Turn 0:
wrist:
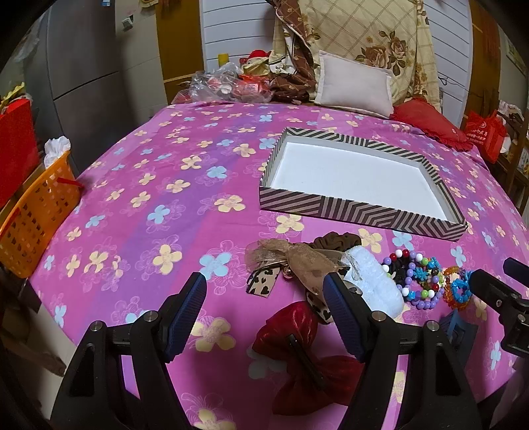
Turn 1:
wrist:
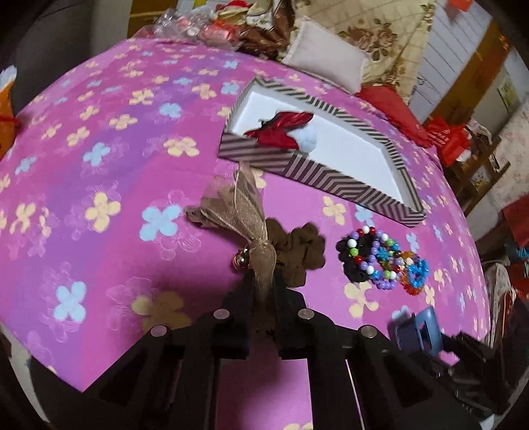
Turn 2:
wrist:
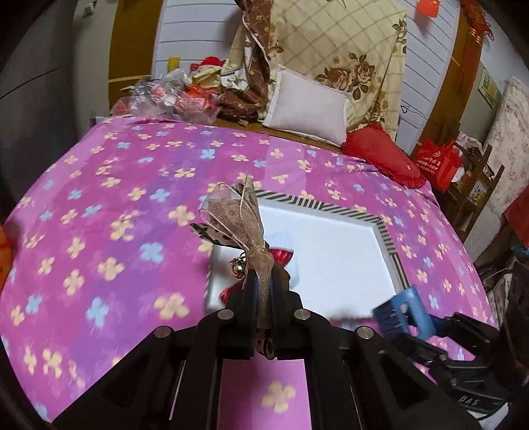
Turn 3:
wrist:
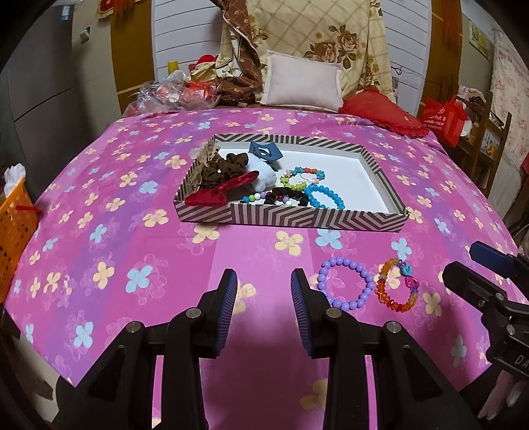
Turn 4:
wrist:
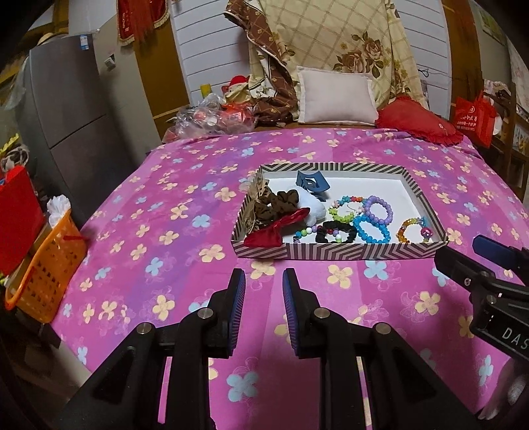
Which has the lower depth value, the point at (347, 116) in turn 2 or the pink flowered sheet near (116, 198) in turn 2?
the pink flowered sheet near (116, 198) in turn 2
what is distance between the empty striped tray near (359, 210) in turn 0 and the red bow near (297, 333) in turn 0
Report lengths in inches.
6.4 inches
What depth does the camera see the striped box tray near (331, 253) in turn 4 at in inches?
10.0 inches
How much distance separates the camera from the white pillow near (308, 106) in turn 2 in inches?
32.1 inches
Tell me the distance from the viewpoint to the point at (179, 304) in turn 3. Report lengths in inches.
7.4 inches
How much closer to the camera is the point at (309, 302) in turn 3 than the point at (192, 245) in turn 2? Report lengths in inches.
8.1 inches
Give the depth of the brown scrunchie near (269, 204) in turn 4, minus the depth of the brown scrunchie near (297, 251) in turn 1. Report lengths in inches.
6.9 inches
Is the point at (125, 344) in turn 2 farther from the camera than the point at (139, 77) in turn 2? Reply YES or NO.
NO
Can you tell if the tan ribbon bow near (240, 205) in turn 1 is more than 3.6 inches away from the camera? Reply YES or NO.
YES
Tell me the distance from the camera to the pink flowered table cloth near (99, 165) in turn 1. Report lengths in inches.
6.4 inches
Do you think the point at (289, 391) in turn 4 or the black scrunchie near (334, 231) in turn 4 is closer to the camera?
the point at (289, 391) in turn 4
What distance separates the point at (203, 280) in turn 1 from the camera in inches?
5.8 inches
